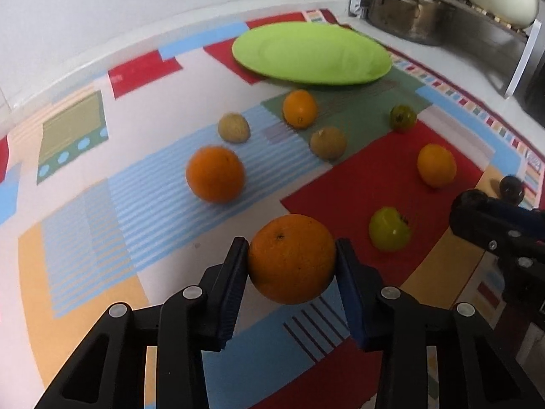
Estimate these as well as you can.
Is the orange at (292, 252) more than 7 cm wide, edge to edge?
nope

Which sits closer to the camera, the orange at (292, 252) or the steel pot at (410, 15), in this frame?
the orange

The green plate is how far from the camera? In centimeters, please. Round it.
34 cm

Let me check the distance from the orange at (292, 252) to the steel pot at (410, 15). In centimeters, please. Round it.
52 cm

